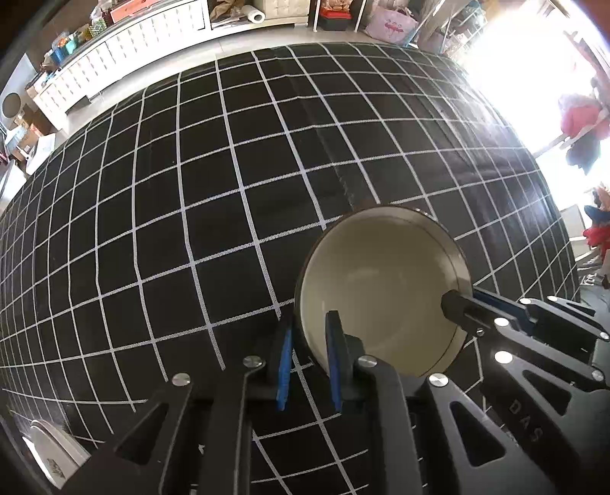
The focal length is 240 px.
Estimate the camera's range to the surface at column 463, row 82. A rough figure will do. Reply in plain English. It's 0.27 m away.
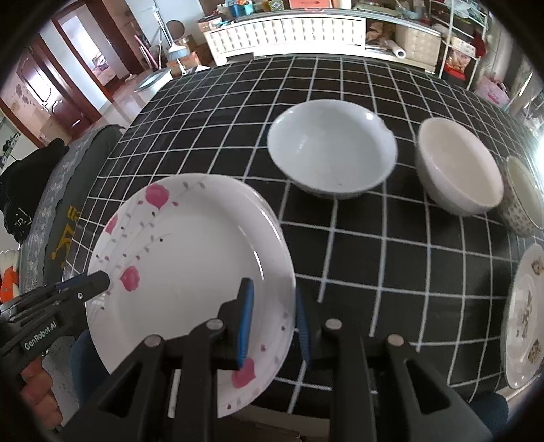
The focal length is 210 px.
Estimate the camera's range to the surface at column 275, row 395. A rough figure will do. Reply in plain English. It's 0.14 m away.
